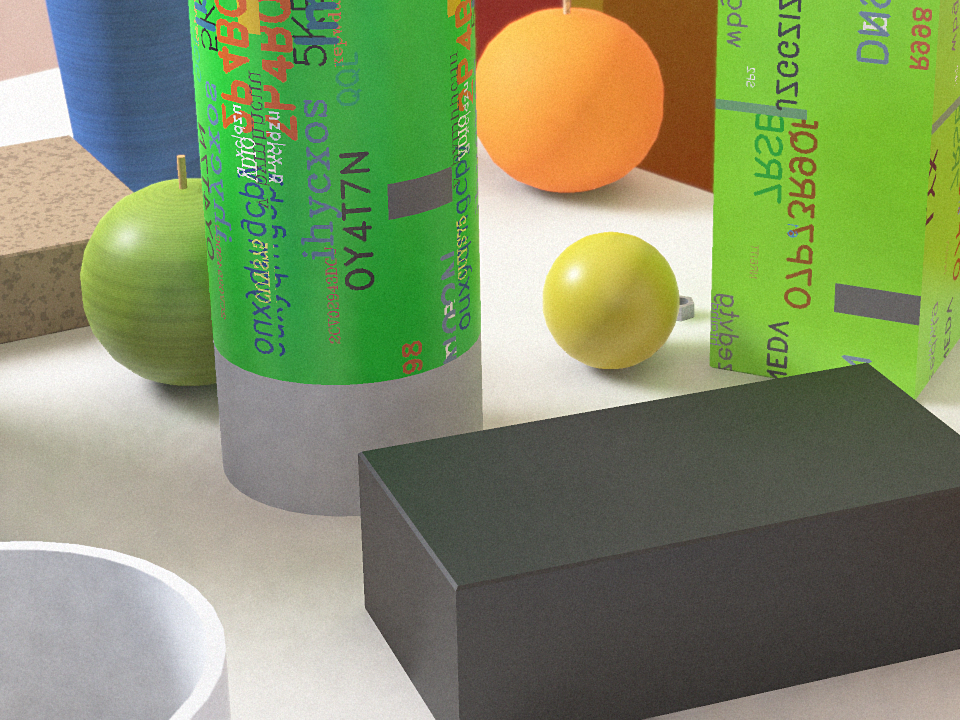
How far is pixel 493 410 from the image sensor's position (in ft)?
2.273

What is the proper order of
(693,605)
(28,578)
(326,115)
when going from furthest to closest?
(326,115) > (693,605) > (28,578)

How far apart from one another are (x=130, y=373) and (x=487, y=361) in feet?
0.370

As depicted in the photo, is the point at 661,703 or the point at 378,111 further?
the point at 378,111

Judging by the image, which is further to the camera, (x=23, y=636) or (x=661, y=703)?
(x=661, y=703)

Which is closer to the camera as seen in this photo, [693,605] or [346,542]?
[693,605]

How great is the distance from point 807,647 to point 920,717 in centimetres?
3.1

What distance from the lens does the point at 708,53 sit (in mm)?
2386

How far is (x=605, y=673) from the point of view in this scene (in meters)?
0.527

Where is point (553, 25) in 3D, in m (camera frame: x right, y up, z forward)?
(0.027, 0.123, 0.839)

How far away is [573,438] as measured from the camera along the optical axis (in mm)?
571

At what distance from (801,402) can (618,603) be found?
0.095 meters

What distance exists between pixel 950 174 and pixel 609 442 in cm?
17.7

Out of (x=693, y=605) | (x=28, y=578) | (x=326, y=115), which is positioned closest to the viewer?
(x=28, y=578)

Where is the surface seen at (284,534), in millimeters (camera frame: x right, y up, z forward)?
(-53, -48, 624)

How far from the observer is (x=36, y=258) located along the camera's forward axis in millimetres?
740

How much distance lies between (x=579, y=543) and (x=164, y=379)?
0.216 metres

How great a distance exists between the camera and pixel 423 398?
0.625 m

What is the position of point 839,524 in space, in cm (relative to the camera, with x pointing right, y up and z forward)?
(8.4, -3.8, 53.4)

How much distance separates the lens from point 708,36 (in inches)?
93.62

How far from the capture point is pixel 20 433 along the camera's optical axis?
2.246ft

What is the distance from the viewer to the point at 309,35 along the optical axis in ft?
1.891

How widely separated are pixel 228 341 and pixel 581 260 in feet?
0.410
